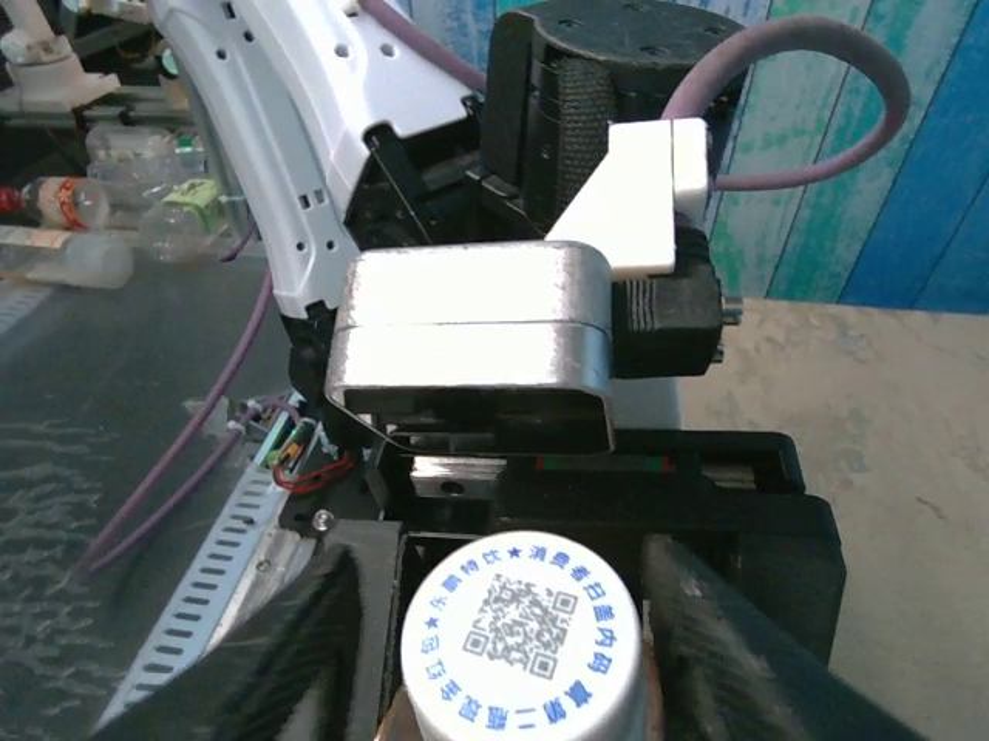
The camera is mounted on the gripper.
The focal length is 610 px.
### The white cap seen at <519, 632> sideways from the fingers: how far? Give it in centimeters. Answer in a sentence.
The sideways correction needed to align the end effector with the white cap seen at <519, 632> is 0.2cm to the right.

